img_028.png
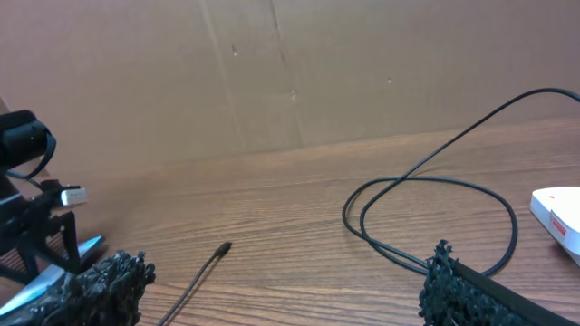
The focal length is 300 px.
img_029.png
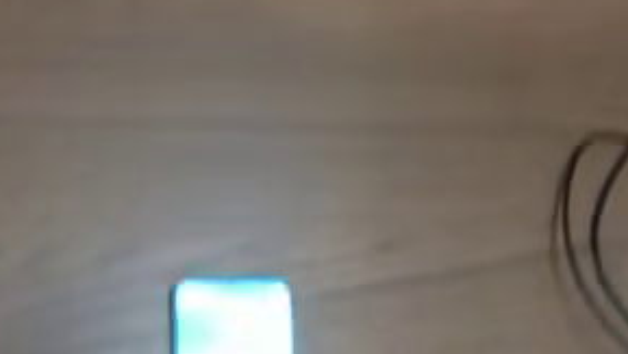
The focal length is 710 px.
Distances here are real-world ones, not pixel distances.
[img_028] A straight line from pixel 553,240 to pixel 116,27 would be 82 cm long.
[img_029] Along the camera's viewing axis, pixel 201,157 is 48 cm out.
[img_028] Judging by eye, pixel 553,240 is 30 cm from the camera.
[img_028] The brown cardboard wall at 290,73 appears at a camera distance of 60 cm.
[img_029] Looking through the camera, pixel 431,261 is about 51 cm away.
